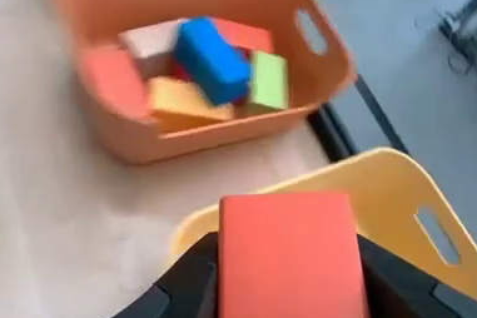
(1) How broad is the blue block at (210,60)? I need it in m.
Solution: about 0.038 m
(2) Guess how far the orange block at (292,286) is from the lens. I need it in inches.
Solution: about 3.2 in
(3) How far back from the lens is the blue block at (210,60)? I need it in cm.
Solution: about 28.9 cm
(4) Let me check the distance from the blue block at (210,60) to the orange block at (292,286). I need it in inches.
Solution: about 9.2 in
